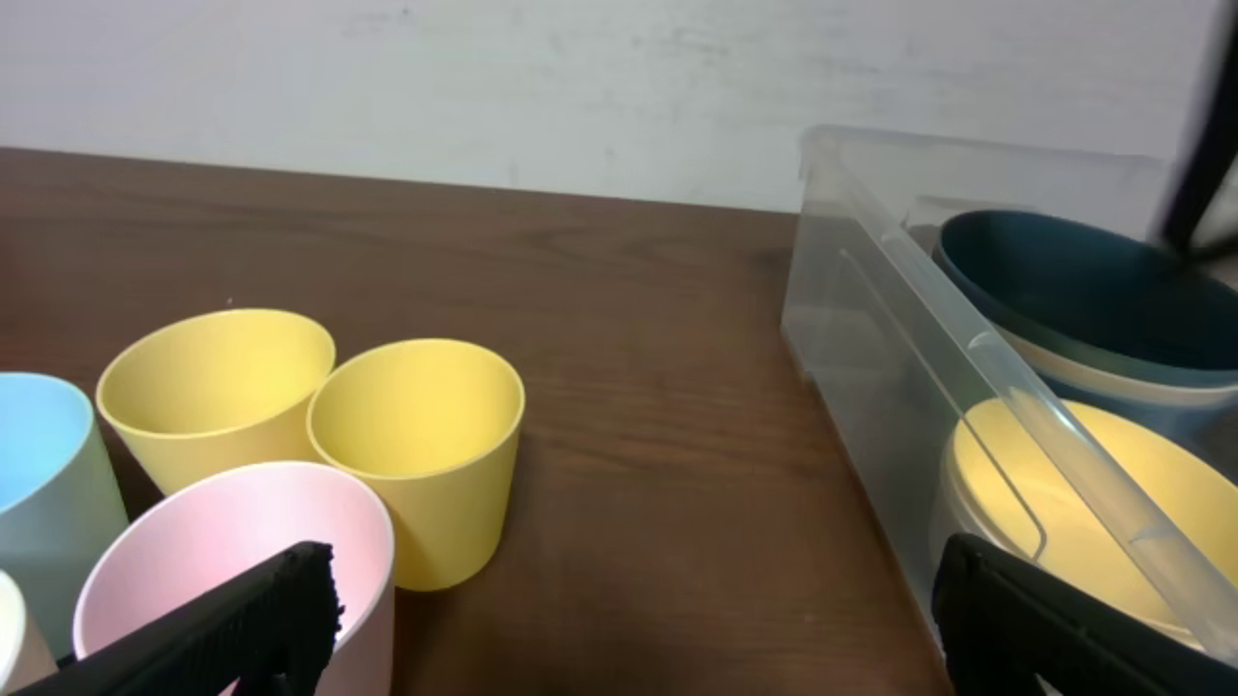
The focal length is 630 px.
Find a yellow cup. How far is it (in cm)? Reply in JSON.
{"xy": [418, 406], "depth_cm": 27.4}
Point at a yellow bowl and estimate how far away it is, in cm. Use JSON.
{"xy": [1180, 482], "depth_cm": 26.9}
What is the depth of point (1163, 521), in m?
0.149
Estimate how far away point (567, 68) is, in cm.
54.0
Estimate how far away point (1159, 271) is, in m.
0.377
